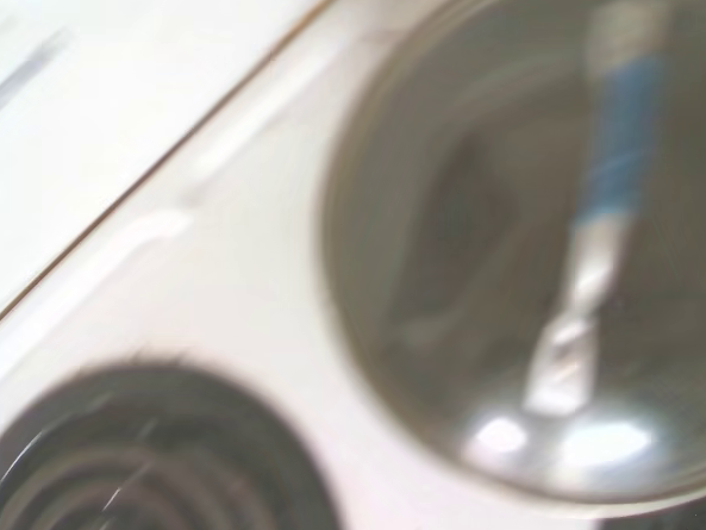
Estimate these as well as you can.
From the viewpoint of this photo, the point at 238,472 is 30.7 centimeters away.
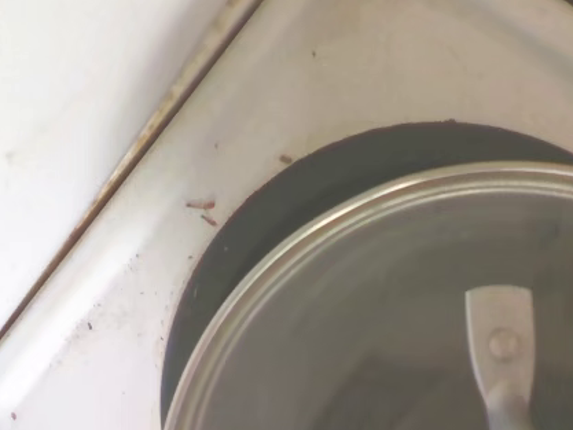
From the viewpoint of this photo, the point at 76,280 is 29.0 centimeters away.
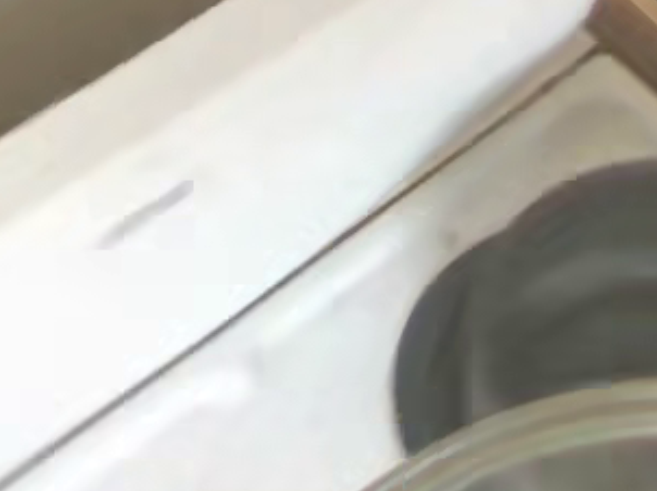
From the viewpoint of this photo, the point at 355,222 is 59.5 centimeters away.
